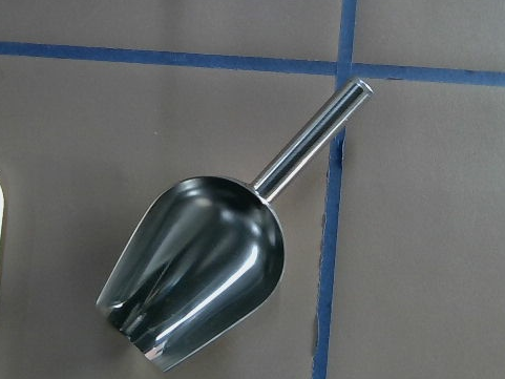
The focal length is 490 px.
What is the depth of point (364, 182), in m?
0.352
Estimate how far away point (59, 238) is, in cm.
36.7
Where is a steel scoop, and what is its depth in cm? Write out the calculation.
Position in the image: (198, 273)
Endpoints: (125, 335), (371, 89)
Apparent size = sqrt((371 - 125)^2 + (335 - 89)^2) = 348 px
Actual size: about 23.6 cm
Distance = focal length * actual size / apparent size = 490 * 23.6 / 348 = 33.2 cm
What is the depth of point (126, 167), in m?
0.364
